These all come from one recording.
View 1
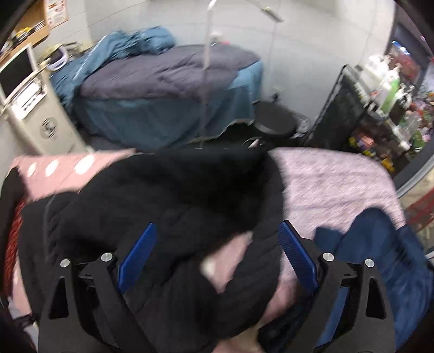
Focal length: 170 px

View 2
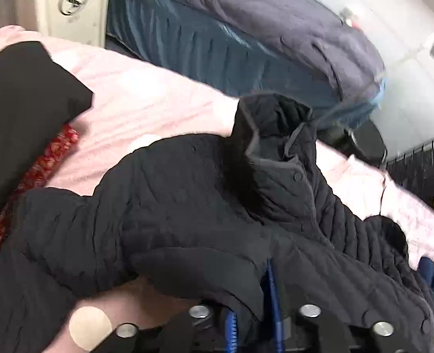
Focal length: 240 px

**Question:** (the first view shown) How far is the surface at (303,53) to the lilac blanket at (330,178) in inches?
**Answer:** roughly 36.4 in

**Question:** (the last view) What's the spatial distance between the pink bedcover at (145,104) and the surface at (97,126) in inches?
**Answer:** roughly 4.0 in

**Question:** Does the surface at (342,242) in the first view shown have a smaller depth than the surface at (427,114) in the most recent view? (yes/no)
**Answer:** yes

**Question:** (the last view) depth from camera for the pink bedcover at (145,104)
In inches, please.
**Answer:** roughly 17.4 in

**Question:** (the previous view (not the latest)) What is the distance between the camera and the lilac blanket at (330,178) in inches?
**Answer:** roughly 16.7 in

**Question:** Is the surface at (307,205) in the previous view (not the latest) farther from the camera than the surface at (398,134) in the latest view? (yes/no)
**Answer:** no

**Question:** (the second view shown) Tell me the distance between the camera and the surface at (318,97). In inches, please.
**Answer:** roughly 32.9 in

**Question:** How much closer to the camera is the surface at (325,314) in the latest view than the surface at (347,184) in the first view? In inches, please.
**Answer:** 13.6 in

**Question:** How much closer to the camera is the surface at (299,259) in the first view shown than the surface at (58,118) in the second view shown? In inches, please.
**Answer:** 7.4 in

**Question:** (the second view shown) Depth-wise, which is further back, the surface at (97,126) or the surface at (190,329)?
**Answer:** the surface at (97,126)

